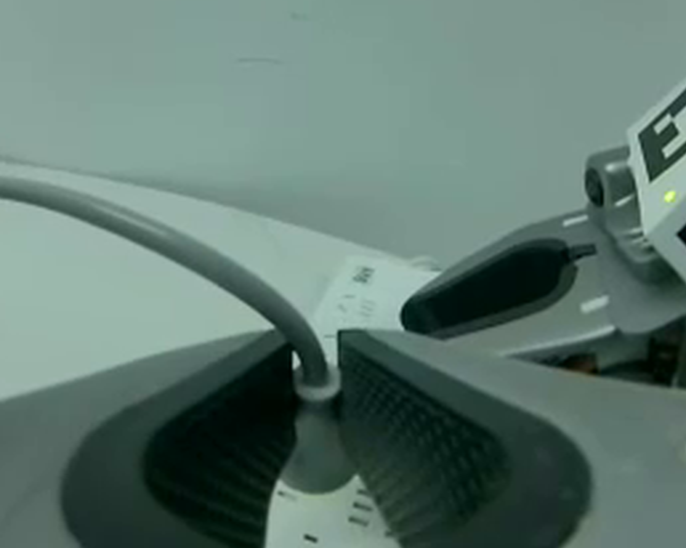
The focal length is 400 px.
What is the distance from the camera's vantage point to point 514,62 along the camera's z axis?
0.373 m

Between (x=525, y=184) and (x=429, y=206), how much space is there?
0.117m

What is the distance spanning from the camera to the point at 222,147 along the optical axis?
1.363 ft

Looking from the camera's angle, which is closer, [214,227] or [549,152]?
[214,227]

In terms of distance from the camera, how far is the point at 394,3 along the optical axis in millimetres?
338

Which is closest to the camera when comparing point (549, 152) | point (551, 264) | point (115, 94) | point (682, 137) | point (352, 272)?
point (682, 137)

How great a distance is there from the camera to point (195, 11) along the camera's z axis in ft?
1.097

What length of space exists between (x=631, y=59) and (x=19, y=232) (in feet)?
2.213

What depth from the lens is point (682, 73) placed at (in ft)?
1.250

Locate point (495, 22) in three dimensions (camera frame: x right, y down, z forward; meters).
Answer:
(0.168, -0.249, 0.349)

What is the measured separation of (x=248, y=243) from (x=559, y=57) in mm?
387

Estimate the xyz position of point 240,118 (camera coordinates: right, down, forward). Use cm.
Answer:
(-11.0, -16.3, 39.8)

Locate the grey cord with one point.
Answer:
(78, 214)

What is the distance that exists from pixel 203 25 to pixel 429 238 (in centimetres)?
35.2

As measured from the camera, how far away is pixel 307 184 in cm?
44.0

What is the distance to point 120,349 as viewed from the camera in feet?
0.790

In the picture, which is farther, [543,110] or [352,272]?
[543,110]

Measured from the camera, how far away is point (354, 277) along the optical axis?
0.304m

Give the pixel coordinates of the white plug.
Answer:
[341, 525]
